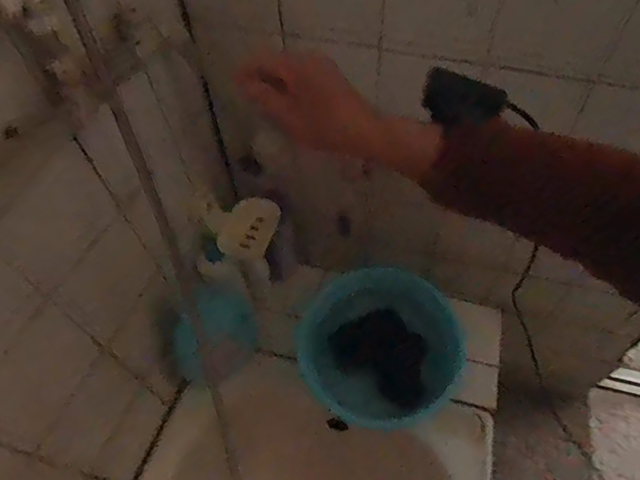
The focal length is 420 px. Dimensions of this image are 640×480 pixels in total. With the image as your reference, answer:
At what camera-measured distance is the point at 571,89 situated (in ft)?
1.66

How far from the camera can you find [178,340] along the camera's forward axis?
823mm

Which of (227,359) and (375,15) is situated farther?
(227,359)

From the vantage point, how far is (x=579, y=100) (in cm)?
51.9

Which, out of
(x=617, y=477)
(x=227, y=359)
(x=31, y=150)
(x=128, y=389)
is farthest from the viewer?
(x=617, y=477)

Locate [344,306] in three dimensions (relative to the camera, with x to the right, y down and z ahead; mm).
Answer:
(57, 146, 932)

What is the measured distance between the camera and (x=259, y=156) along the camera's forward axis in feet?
2.82

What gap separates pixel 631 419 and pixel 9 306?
149.6 centimetres

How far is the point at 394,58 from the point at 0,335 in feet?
1.99

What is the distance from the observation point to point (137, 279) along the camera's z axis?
0.72 meters

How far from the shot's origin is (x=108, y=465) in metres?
0.73

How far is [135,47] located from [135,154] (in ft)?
0.47

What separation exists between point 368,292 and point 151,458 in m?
0.51

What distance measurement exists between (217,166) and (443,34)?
1.581 feet

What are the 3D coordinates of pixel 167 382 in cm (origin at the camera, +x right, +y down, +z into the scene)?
(-27.9, 26.5, 81.9)

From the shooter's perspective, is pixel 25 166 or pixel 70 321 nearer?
pixel 25 166

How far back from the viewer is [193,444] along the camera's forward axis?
2.781 feet

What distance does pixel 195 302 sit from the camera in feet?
2.71

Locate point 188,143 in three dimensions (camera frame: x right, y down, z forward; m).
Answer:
(-0.224, -0.166, 0.756)

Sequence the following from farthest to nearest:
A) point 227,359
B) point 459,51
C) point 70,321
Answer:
point 227,359, point 70,321, point 459,51

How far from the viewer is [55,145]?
1.672 feet

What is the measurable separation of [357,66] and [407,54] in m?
0.10

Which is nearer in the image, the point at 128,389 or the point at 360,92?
the point at 360,92
